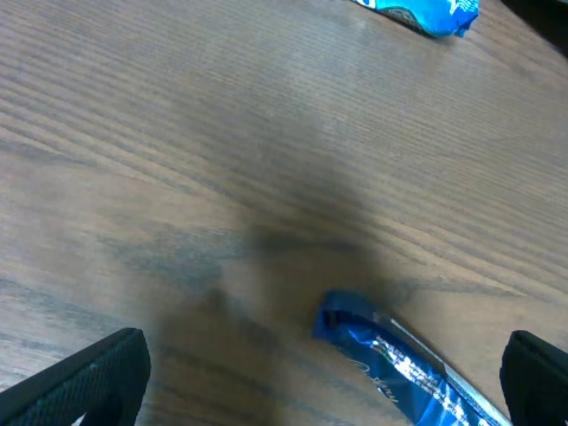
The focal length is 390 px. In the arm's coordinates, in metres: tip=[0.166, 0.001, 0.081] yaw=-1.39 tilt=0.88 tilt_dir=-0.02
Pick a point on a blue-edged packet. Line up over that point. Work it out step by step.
Blue-edged packet: pixel (415, 379)
Going straight down, the gripper lands at: (270, 361)
Offset right in the picture ≈ 0.064 m
Offset up in the picture ≈ -0.007 m
Picture right, in the arm's axes = (cos(yaw), sin(yaw)) = (cos(-1.39), sin(-1.39)) = (0.180, -0.984)
Picture up, in the arm's axes = (-sin(yaw), cos(yaw)) = (0.984, 0.180)
Move = offset right · picture right + offset up · picture up = 0.064 · (0.180, -0.984) + (-0.007) · (0.984, 0.180) = (0.005, -0.064) m
New position = tip + move = (0.166, 0.001) + (0.005, -0.064) = (0.171, -0.063) m
Length of the move = √(0.005² + (-0.064)²) = 0.064 m
Lined up to begin with (within 0.02 m)? 0.064 ≥ 0.02, so no
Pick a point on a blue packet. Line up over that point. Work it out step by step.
Blue packet: pixel (441, 18)
Going straight down, the gripper lands at: (270, 361)
Offset right in the picture ≈ 0.104 m
Offset up in the picture ≈ 0.230 m
Picture right, in the arm's axes = (cos(yaw), sin(yaw)) = (cos(-1.39), sin(-1.39)) = (0.180, -0.984)
Picture up, in the arm's axes = (-sin(yaw), cos(yaw)) = (0.984, 0.180)
Move = offset right · picture right + offset up · picture up = 0.104 · (0.180, -0.984) + 0.230 · (0.984, 0.180) = (0.245, -0.061) m
New position = tip + move = (0.166, 0.001) + (0.245, -0.061) = (0.411, -0.060) m
Length of the move = √(0.245² + (-0.061)²) = 0.252 m
Lined up to begin with (within 0.02 m)? 0.252 ≥ 0.02, so no
